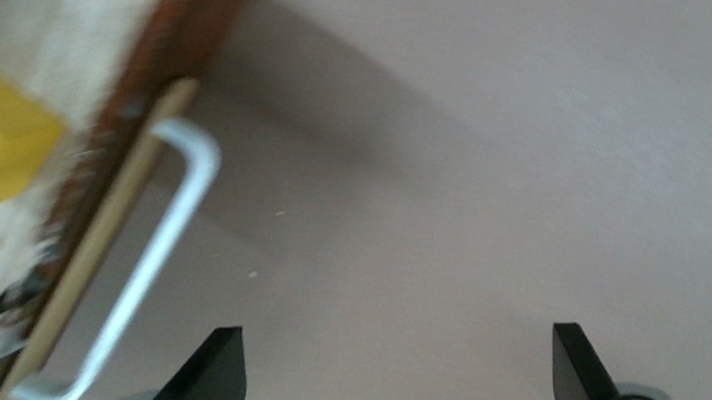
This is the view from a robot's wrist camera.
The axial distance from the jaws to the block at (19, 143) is 0.086 metres.
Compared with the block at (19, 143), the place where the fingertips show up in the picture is lower.
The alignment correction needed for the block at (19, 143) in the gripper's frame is 0.181 metres to the left and 0.050 metres up.
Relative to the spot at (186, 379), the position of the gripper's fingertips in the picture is higher.
